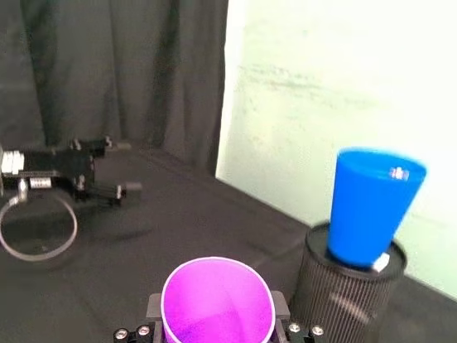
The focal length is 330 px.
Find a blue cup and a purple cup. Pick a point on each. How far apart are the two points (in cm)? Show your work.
Blue cup: at (377, 185), depth: about 22.5 cm
Purple cup: at (217, 301), depth: about 17.0 cm
Gap across the image: about 13.1 cm
Depth gap = 22.5 - 17.0 = 5.5 cm
Straight-line distance = sqrt(gap across the image^2 + depth gap^2) = sqrt(13.1^2 + 5.5^2) = 14.2 cm
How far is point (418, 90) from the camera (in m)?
0.601
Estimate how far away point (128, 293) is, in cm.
36.3
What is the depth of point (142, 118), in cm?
90.4
